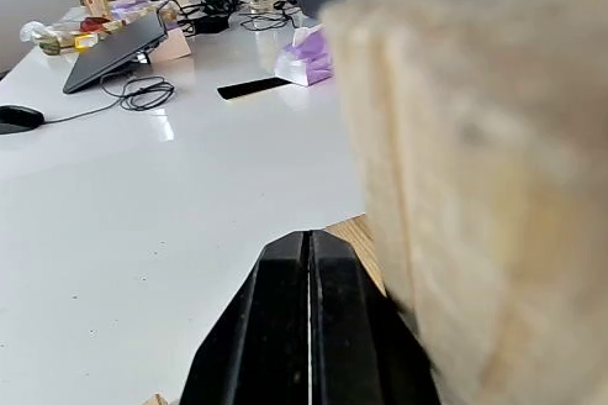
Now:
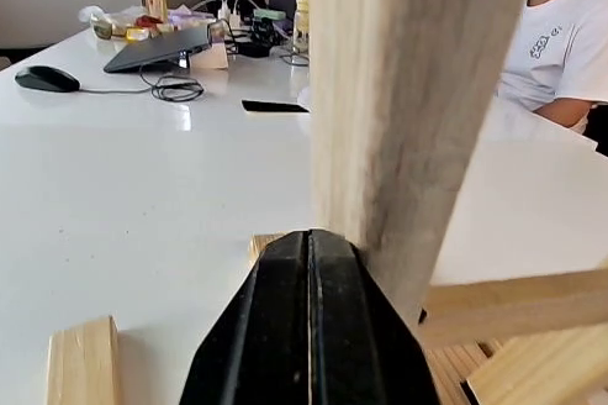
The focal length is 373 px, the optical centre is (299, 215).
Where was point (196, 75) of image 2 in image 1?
[160, 71]
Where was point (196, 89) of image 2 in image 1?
[166, 88]
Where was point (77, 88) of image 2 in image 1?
[41, 121]
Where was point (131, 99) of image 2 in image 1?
[101, 118]
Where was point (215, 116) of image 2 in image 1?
[194, 114]
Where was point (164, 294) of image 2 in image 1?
hidden
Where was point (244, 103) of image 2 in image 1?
[221, 90]
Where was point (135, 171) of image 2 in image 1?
[130, 203]
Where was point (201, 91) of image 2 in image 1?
[172, 89]
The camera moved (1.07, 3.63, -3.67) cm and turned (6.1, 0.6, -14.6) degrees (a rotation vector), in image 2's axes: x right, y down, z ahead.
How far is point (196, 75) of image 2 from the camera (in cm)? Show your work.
Same point in image 1: (160, 71)
Lens distortion: small
With the camera's turn undone = (160, 71) rotated by (-6.1, -0.6, 14.6) degrees = (196, 85)
Shift in y = 85 − 75 = 10 px
Pixels from centre = 85 − 215 = -130 px
Depth = (focal length × move down − pixels from centre × move ahead) ÷ shift = (373 × 3.63 − (-130) × (-3.67)) ÷ 10 = (1353.99 − 477.1) ÷ 10 = 876.89 ÷ 10 = 87.7 cm
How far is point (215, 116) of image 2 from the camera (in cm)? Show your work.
Same point in image 1: (194, 114)
Lens distortion: small
With the camera's turn undone = (194, 114) rotated by (-6.1, -0.6, 14.6) degrees = (216, 132)
Shift in y = 132 − 116 = 16 px
Pixels from centre = 132 − 215 = -83 px
Depth = (focal length × move down − pixels from centre × move ahead) ÷ shift = (373 × 3.63 − (-83) × (-3.67)) ÷ 16 = (1353.99 − 304.61) ÷ 16 = 1049.38 ÷ 16 = 65.6 cm
